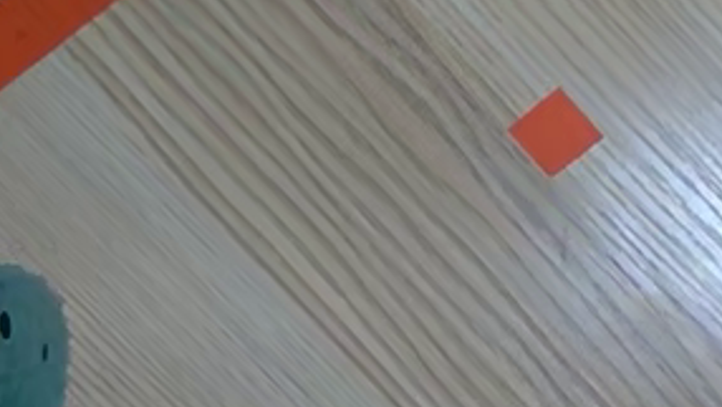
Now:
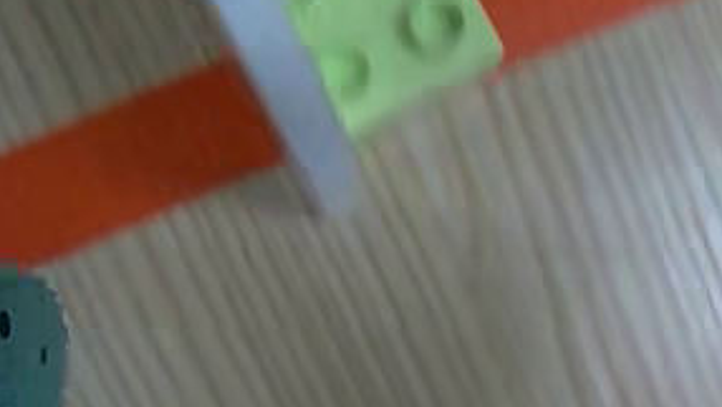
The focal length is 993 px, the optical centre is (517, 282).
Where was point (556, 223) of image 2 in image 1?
out of view
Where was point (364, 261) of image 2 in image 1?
out of view
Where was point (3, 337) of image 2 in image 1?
on the gripper
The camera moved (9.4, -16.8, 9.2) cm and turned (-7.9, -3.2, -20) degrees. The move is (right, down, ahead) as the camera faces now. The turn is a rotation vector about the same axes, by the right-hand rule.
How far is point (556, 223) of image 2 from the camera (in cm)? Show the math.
Same point in image 1: out of view, so can't triangulate
Depth ~ 18.0 cm
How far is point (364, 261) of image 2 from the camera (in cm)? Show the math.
Same point in image 1: out of view, so can't triangulate
Depth ~ 17.7 cm
